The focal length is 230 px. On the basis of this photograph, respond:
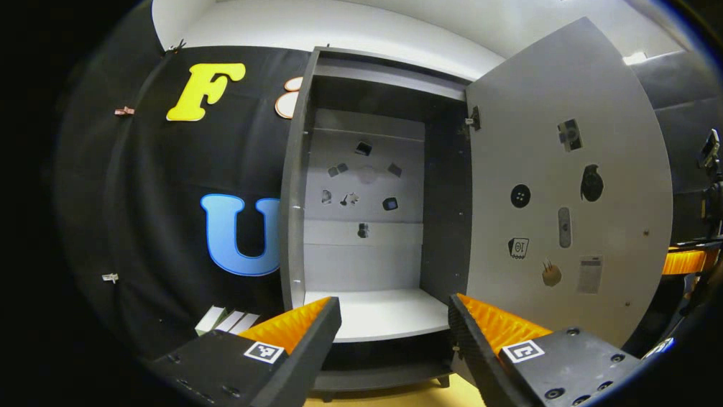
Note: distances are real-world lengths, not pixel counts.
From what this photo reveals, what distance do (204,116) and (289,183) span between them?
0.646 m

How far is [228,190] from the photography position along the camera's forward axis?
68.6cm

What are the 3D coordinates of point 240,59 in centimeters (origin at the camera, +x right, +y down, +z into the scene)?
(-54.8, -66.7, 69.0)

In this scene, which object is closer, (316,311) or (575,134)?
(316,311)

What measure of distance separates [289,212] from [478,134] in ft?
1.308

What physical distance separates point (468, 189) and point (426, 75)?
31.9 cm

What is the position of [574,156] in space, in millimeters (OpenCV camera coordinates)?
(266, -64, 190)

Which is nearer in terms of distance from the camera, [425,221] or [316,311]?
[316,311]

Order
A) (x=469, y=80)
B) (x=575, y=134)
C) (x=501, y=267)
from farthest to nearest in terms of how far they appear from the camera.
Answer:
1. (x=469, y=80)
2. (x=501, y=267)
3. (x=575, y=134)

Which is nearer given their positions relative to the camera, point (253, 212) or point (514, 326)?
point (514, 326)

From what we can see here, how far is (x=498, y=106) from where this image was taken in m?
0.335

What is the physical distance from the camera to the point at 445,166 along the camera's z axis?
56.8cm

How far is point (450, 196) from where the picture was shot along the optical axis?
0.538 m

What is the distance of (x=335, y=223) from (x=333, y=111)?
15.24 inches

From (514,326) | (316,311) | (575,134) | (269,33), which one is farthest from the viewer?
(269,33)

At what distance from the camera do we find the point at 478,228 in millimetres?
405

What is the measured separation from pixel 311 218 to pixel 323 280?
20.7 centimetres

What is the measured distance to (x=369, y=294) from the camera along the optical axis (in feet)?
2.070

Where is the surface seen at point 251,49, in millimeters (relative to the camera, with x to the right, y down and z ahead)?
(-523, -747, 710)

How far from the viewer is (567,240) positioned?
200 mm

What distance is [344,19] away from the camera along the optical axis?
105.3 cm

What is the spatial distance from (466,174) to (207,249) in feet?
2.708

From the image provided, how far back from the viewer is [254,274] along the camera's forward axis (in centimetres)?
69.9
